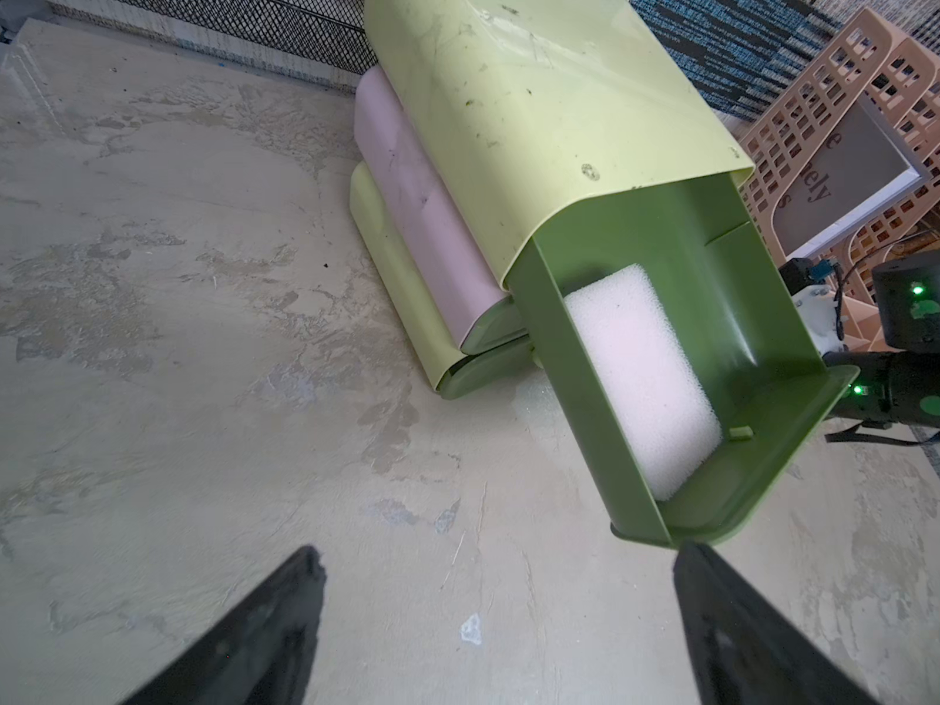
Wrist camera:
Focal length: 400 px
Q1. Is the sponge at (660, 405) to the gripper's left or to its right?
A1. right

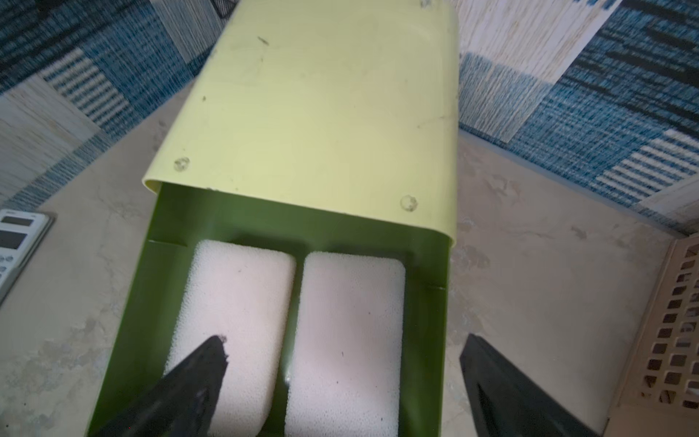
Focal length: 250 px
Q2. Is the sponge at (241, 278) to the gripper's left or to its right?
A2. left

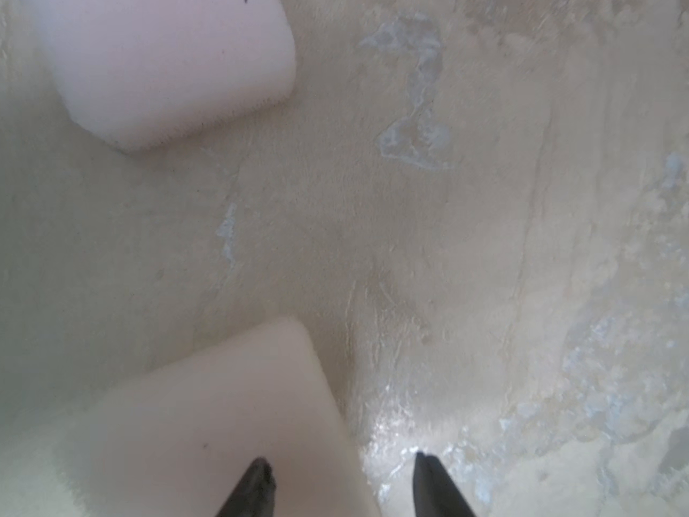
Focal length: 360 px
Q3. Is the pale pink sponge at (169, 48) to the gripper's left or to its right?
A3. left

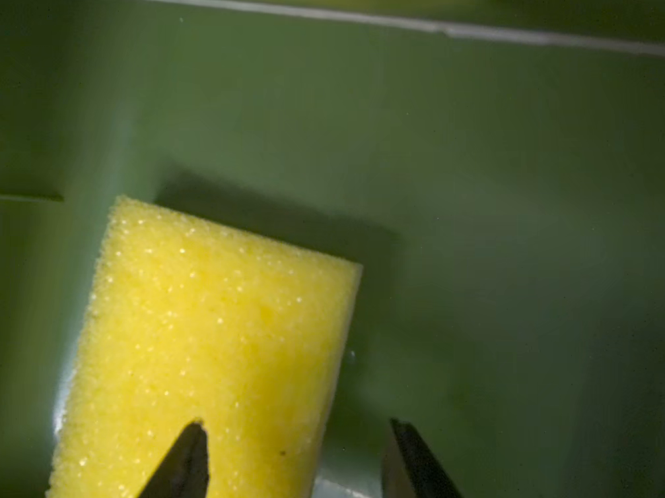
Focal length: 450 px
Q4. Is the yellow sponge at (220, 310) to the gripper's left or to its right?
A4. left

